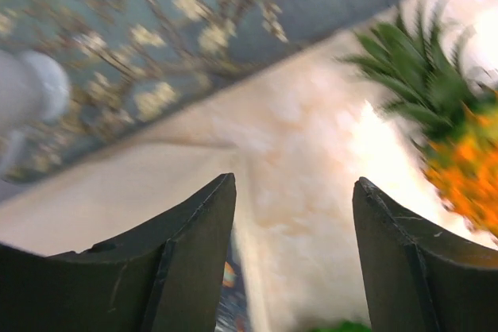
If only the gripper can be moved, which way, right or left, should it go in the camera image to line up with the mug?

left

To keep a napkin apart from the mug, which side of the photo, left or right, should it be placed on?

right

